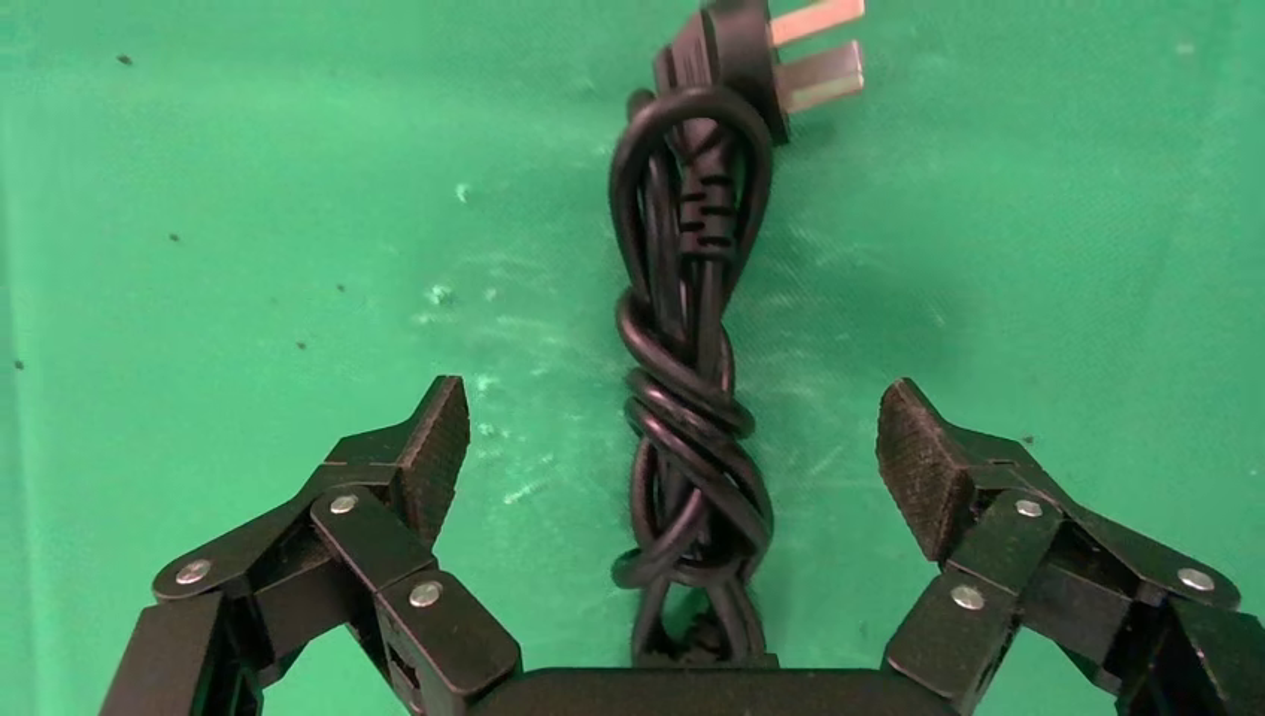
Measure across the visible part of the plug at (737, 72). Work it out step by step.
True span ≈ 4.7 cm
Endpoints: (655, 72), (861, 72)
Apparent span = 861 - 655 = 206 px
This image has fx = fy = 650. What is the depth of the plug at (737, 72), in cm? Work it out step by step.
Depth = focal length · true span / apparent span = 650 · 4.7 / 206 = 14.8 cm
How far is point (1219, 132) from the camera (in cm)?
16.4
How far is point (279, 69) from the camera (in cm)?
18.0
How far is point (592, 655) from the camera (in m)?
0.210
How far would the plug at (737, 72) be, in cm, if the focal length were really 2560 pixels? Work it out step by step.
Depth = focal length · true span / apparent span = 2560 · 4.7 / 206 = 58.4 cm
